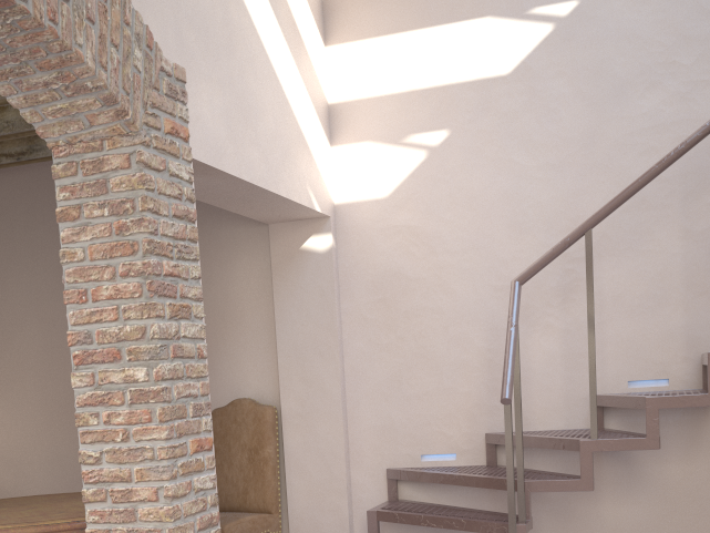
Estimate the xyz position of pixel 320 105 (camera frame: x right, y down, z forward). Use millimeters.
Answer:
(-199, -871, 6032)

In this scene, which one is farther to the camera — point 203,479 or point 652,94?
point 652,94

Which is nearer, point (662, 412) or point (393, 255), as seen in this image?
point (662, 412)

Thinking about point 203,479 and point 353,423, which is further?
point 353,423

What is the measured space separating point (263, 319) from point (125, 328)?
236 cm

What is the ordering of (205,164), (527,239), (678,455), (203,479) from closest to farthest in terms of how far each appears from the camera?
(203,479)
(205,164)
(678,455)
(527,239)

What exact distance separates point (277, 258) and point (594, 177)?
182 cm

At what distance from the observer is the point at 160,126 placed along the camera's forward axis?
4.04 m

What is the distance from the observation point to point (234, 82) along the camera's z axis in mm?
4844

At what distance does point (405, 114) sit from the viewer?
6.04 m

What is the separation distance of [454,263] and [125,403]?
2.55 m

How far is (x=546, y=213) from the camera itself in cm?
575

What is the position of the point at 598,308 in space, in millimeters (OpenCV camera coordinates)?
(1321, 237, 5615)

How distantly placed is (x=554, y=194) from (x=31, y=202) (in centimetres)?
333

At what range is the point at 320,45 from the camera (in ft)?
20.1

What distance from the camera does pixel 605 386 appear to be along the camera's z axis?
219 inches

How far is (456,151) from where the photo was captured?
5930 millimetres

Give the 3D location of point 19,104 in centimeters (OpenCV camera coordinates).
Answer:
(-121, -56, 380)

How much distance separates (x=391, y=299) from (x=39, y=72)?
2.78m

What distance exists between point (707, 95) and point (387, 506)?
268 centimetres

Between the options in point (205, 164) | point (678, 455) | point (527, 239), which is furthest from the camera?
point (527, 239)

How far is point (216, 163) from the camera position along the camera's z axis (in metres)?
4.55

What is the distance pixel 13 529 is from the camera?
432 centimetres
